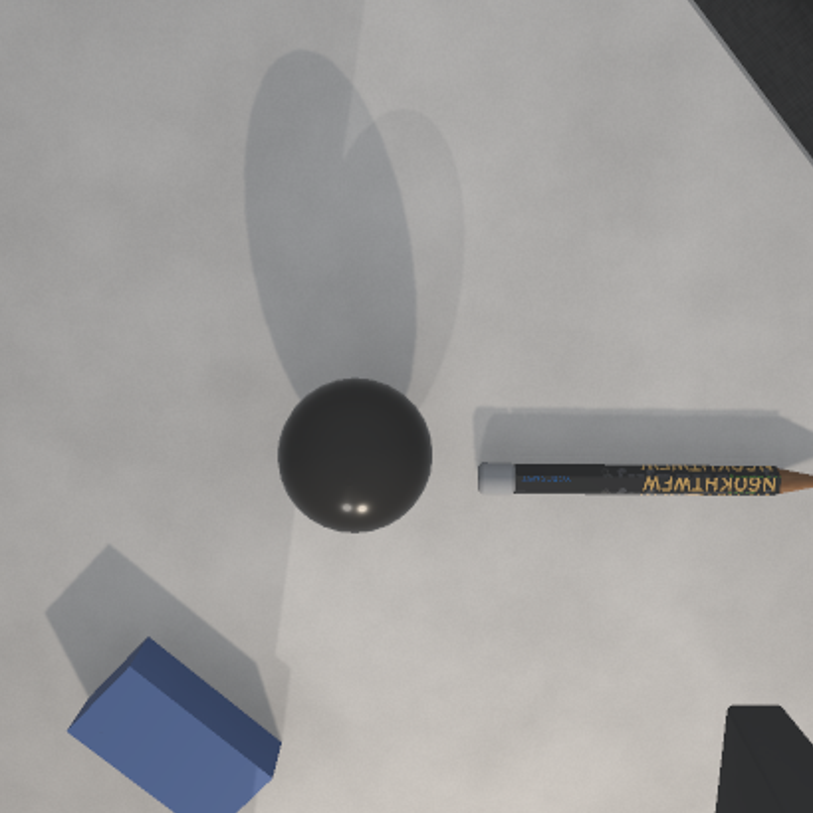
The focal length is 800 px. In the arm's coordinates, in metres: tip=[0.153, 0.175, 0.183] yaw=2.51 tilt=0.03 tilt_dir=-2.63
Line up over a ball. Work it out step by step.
Ball: at (355, 455)
Where the gripper would land: (384, 457)
Offset right in the image ≈ -0.007 m
Offset up in the image ≈ 0.001 m
Image right, in the arm's axes = (cos(yaw), sin(yaw)) = (cos(2.51), sin(2.51)) = (-0.807, 0.590)
Image up, in the arm's axes = (-sin(yaw), cos(yaw)) = (-0.590, -0.807)
Move = offset right × image right + offset up × image up = -0.007 × (-0.807, 0.590) + 0.001 × (-0.590, -0.807) = (0.005, -0.005) m
New position = tip + move = (0.153, 0.175) + (0.005, -0.005) = (0.158, 0.170) m
Length of the move = √(0.005² + (-0.005)²) = 0.007 m
Already lined up (within 0.02 m)? 0.007 < 0.02, so yes
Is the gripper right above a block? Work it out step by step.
Block: at (177, 738)
Where the gripper would land: (384, 457)
Offset right in the image ≈ -0.065 m
Offset up in the image ≈ -0.099 m
Image right, in the arm's axes = (cos(yaw), sin(yaw)) = (cos(2.51), sin(2.51)) = (-0.807, 0.590)
Image up, in the arm's axes = (-sin(yaw), cos(yaw)) = (-0.590, -0.807)
Move = offset right × image right + offset up × image up = -0.065 × (-0.807, 0.590) + (-0.099) × (-0.590, -0.807) = (0.111, 0.042) m
New position = tip + move = (0.153, 0.175) + (0.111, 0.042) = (0.264, 0.217) m
Length of the move = √(0.111² + 0.042²) = 0.119 m
Lined up (within 0.02 m)? 0.119 ≥ 0.02, so no
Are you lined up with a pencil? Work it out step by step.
Pencil: at (641, 478)
Where the gripper would land: (384, 457)
Offset right in the image ≈ 0.075 m
Offset up in the image ≈ -0.017 m
Image right, in the arm's axes = (cos(yaw), sin(yaw)) = (cos(2.51), sin(2.51)) = (-0.807, 0.590)
Image up, in the arm's axes = (-sin(yaw), cos(yaw)) = (-0.590, -0.807)
Move = offset right × image right + offset up × image up = 0.075 × (-0.807, 0.590) + (-0.017) × (-0.590, -0.807) = (-0.050, 0.058) m
New position = tip + move = (0.153, 0.175) + (-0.050, 0.058) = (0.103, 0.233) m
Length of the move = √((-0.050)² + 0.058²) = 0.077 m
Lined up (within 0.02 m)? 0.077 ≥ 0.02, so no
